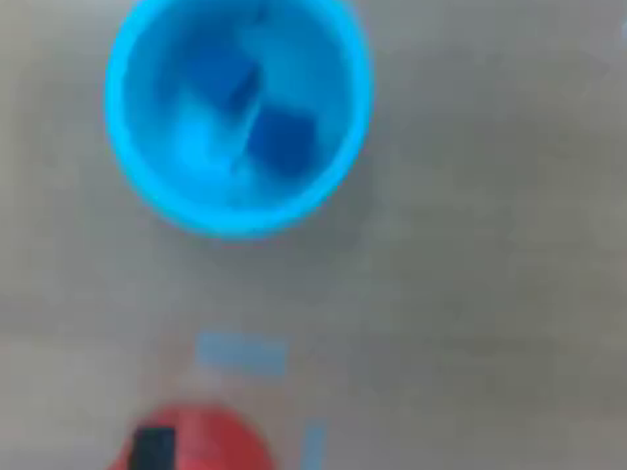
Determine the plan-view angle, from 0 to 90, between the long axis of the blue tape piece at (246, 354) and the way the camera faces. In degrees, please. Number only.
79

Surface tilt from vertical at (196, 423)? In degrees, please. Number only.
7

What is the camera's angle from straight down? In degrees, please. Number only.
14

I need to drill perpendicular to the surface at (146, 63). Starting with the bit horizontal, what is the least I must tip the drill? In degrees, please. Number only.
8

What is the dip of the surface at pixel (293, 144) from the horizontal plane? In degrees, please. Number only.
26

